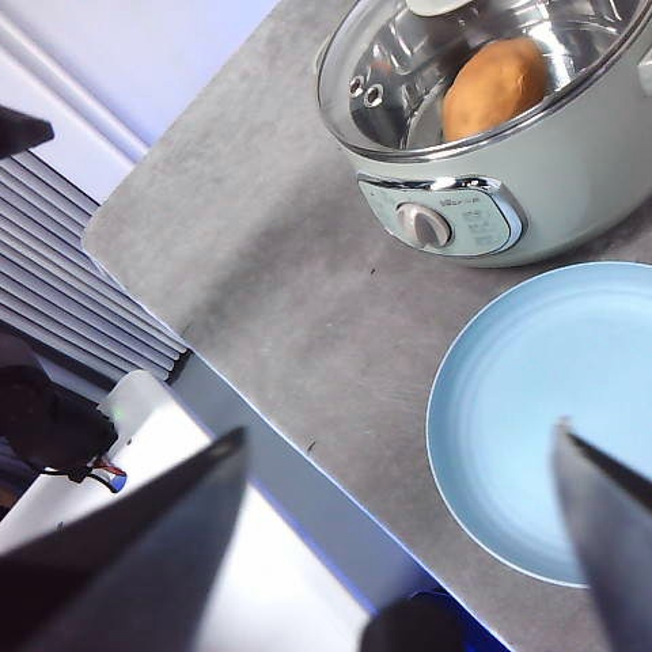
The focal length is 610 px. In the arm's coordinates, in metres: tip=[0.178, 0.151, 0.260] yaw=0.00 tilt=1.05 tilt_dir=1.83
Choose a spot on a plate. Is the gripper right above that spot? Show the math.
Plate: at (628, 349)
Spot straight below the gripper: (594, 635)
Error right in the image ≈ 0.051 m
Error up in the image ≈ 0.155 m
Image right, in the arm's axes = (cos(yaw), sin(yaw)) = (cos(0.00), sin(0.00)) = (1.000, 0.000)
Image up, in the arm's axes = (-sin(yaw), cos(yaw)) = (0.000, 1.000)
Move = error right * image right + error up * image up = 0.051 * (1.000, 0.000) + 0.155 * (0.000, 1.000) = (0.051, 0.155) m
New position = tip + move = (0.178, 0.151) + (0.051, 0.155) = (0.229, 0.306) m
Distance to move = sqrt(0.051^2 + 0.155^2) = 0.163 m
Lined up (within 0.02 m)? 0.163 >= 0.02, so no
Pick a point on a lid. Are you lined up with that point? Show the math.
Lid: at (393, 60)
Spot straight below the gripper: (594, 635)
Error right in the image ≈ -0.062 m
Error up in the image ≈ 0.380 m
Image right, in the arm's axes = (cos(yaw), sin(yaw)) = (cos(0.00), sin(0.00)) = (1.000, 0.000)
Image up, in the arm's axes = (-sin(yaw), cos(yaw)) = (0.000, 1.000)
Move = error right * image right + error up * image up = -0.062 * (1.000, 0.000) + 0.380 * (0.000, 1.000) = (-0.062, 0.380) m
New position = tip + move = (0.178, 0.151) + (-0.062, 0.380) = (0.116, 0.531) m
Distance to move = sqrt((-0.062)^2 + 0.380^2) = 0.385 m
Lined up (within 0.02 m)? 0.385 >= 0.02, so no
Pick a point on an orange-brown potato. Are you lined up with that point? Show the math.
Orange-brown potato: at (501, 82)
Spot straight below the gripper: (594, 635)
Error right in the image ≈ 0.014 m, ignoring height (the point only appears left of the landing spot because of the viewpoint)
Error up in the image ≈ 0.320 m
Image right, in the arm's axes = (cos(yaw), sin(yaw)) = (cos(0.00), sin(0.00)) = (1.000, 0.000)
Image up, in the arm's axes = (-sin(yaw), cos(yaw)) = (0.000, 1.000)
Move = error right * image right + error up * image up = 0.014 * (1.000, 0.000) + 0.320 * (0.000, 1.000) = (0.014, 0.320) m
New position = tip + move = (0.178, 0.151) + (0.014, 0.320) = (0.192, 0.471) m
Distance to move = sqrt(0.014^2 + 0.320^2) = 0.320 m
Lined up (within 0.02 m)? 0.320 >= 0.02, so no
